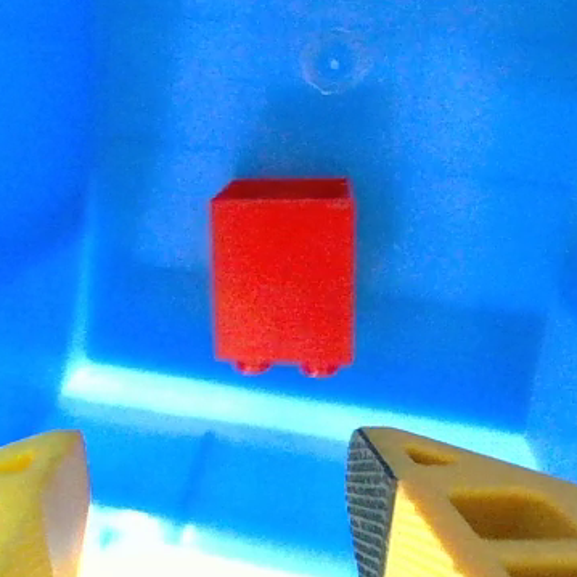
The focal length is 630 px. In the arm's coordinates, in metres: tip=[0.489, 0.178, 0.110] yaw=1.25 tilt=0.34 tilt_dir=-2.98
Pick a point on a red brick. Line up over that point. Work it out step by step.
Red brick: pixel (283, 272)
Spot straight below the gripper: (255, 340)
Gap right in the image: about 0.006 m
Gap up in the image: about 0.017 m
Image right, in the arm's axes = (cos(yaw), sin(yaw)) = (cos(1.25), sin(1.25)) = (0.315, 0.949)
Image up, in the arm's axes = (-sin(yaw), cos(yaw)) = (-0.949, 0.315)
Move = gap right * image right + gap up * image up = 0.006 * (0.315, 0.949) + 0.017 * (-0.949, 0.315) = (-0.014, 0.011) m
Target = tip + move = (0.489, 0.178) + (-0.014, 0.011) = (0.475, 0.189) m
Distance to move = sqrt((-0.014)^2 + 0.011^2) = 0.018 m
Lined up before the move (within 0.02 m)? 0.018 < 0.02, so yes
